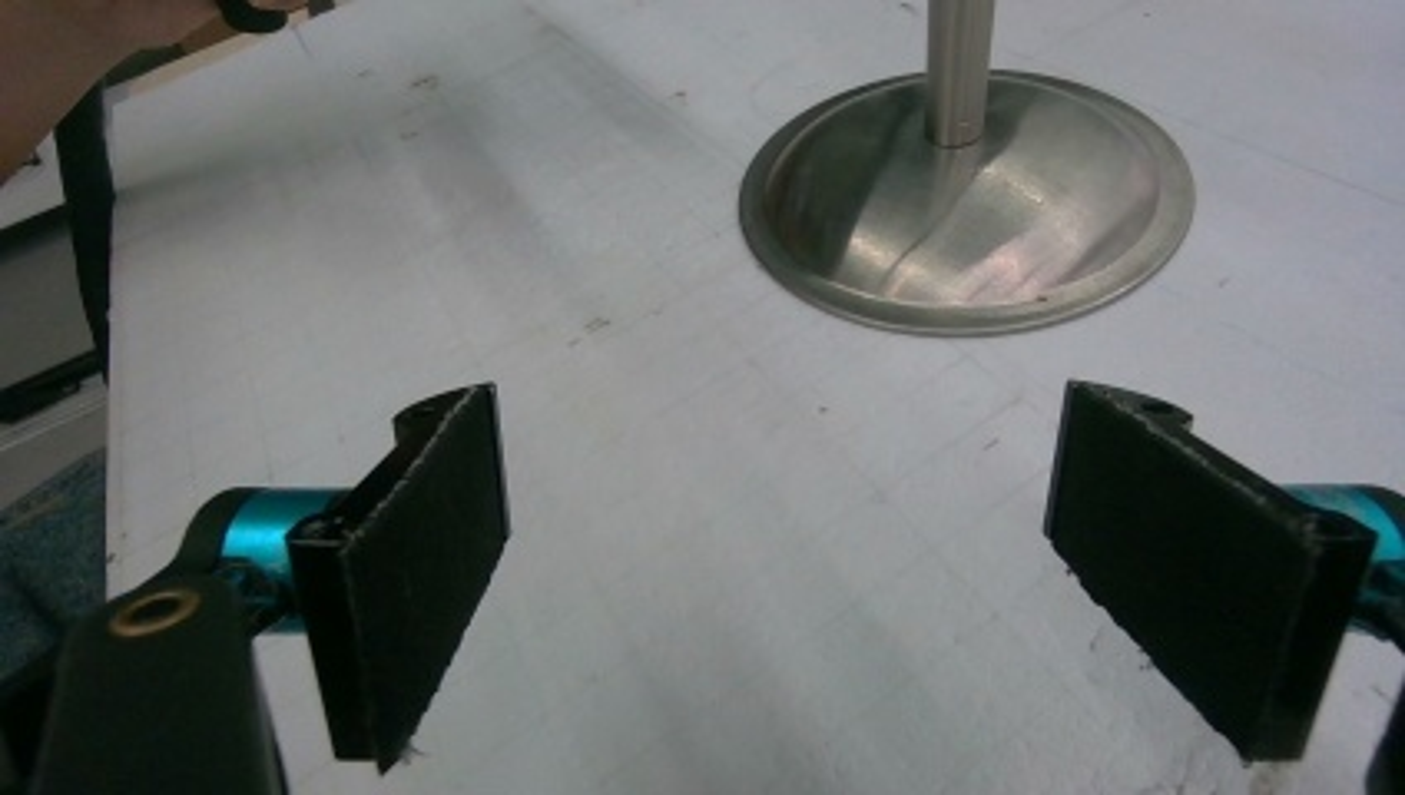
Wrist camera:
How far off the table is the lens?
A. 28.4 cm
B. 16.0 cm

B

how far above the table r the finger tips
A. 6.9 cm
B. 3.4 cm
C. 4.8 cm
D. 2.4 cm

A

